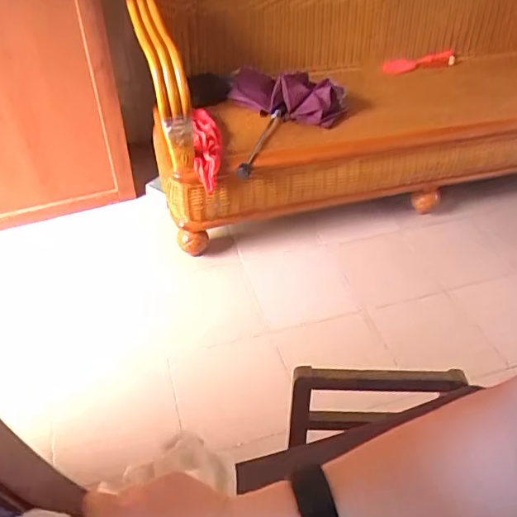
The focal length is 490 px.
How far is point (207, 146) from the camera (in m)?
1.282
